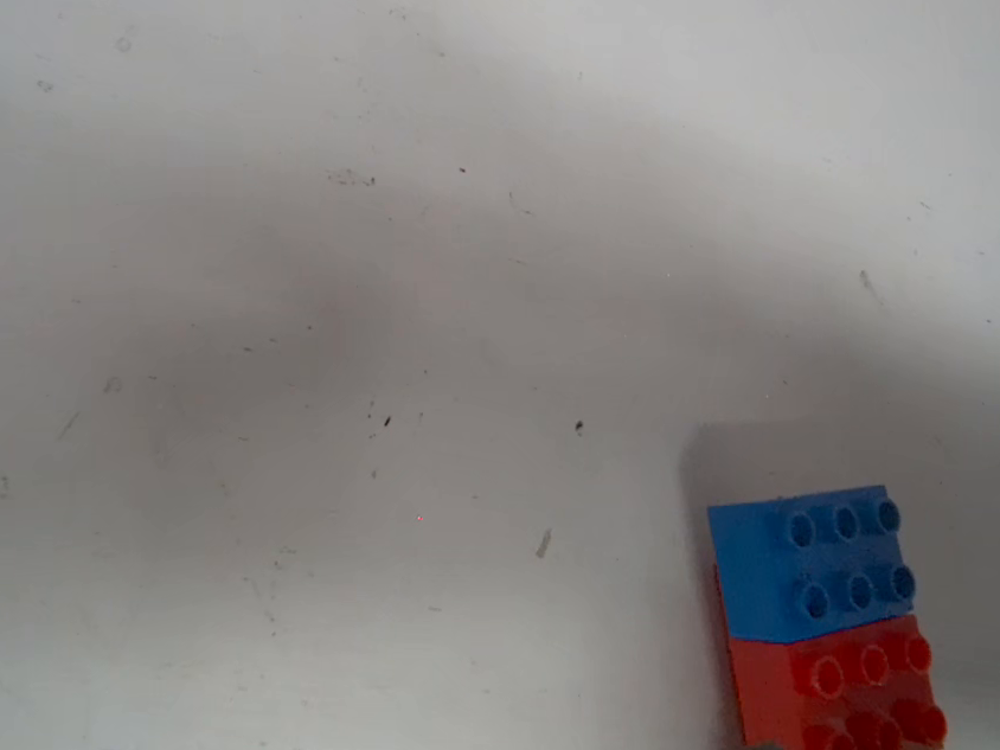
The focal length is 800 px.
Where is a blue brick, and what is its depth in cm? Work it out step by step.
Location: (815, 576)
Opposite edges: (720, 580), (900, 550)
Size in pixels = sqrt((900 - 720)^2 + (580 - 550)^2) = 182 px
True size ≈ 4.9 cm
Depth = focal length * true size / size in pixels = 800 * 4.9 / 182 = 21.5 cm
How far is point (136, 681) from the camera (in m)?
0.17
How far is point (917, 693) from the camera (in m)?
0.21
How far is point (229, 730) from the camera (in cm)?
17.7
